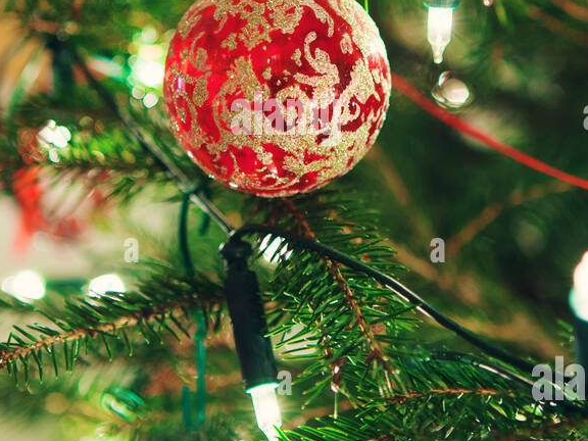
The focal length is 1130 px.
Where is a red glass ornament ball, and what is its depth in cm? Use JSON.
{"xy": [277, 75], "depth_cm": 28.2}
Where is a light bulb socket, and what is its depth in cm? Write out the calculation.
Location: (247, 315)
Opposite edges: (232, 238), (260, 385)
Size in pixels = √((260 − 232)² + (385 − 238)²) = 150 px
Physical size ≈ 4.2 cm
Distance from the camera = focal length × physical size ÷ size in pixels = 1130 × 4.2 ÷ 150 = 31.6 cm
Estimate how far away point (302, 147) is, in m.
0.286
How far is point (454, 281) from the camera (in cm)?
43.8
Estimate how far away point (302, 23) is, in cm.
28.6
